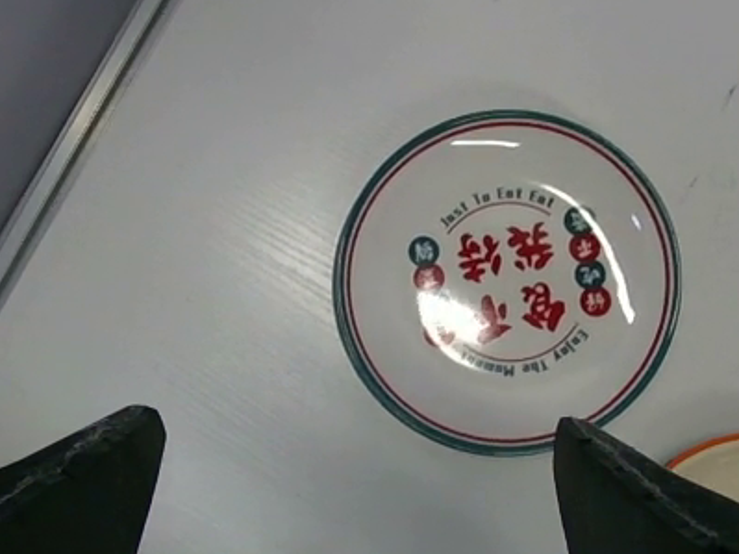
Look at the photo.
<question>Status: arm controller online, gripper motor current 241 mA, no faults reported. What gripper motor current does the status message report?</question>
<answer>The reported gripper motor current is 241 mA.</answer>
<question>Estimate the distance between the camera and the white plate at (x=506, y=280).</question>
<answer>0.392 m</answer>
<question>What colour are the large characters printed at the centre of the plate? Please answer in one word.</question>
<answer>Red</answer>
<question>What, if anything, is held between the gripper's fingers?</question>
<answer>The gripper is not holding anything.</answer>
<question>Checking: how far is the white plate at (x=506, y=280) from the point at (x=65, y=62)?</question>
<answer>0.284 m</answer>
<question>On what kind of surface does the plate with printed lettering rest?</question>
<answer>The plate with printed lettering rests on a white, flat surface.</answer>
